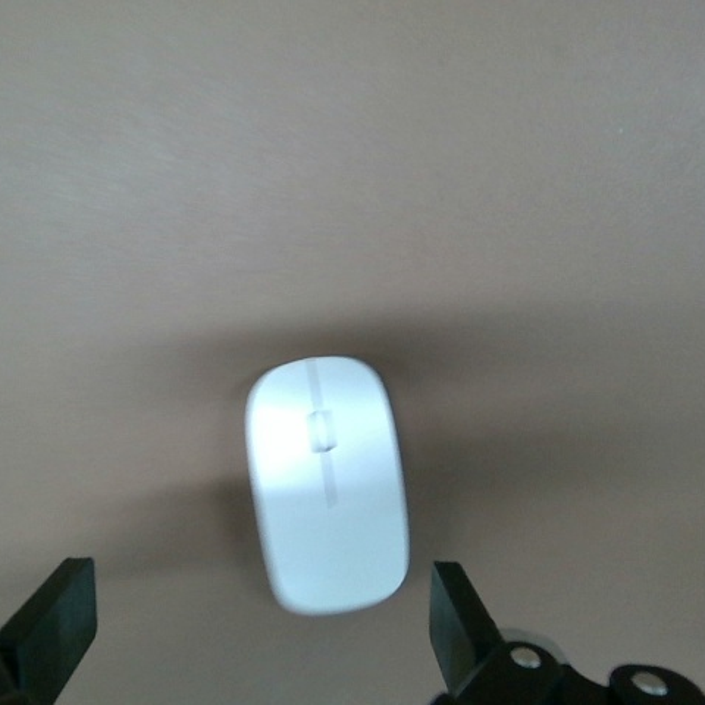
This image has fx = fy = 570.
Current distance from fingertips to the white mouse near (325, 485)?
Roughly 54 mm.
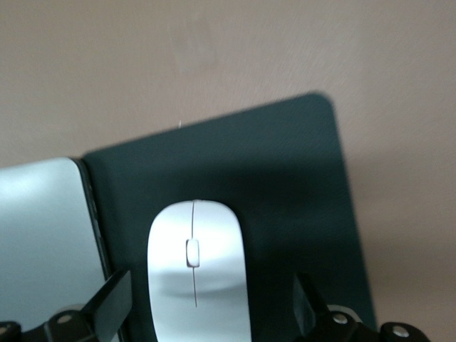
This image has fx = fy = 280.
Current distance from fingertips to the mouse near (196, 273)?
Roughly 15 mm.
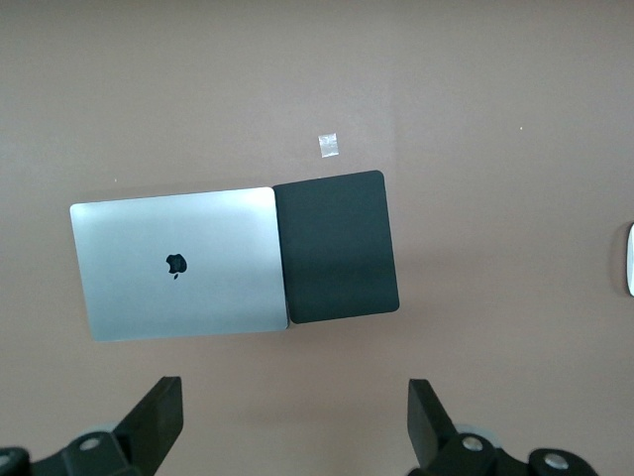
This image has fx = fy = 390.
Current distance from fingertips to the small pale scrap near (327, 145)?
Roughly 420 mm.
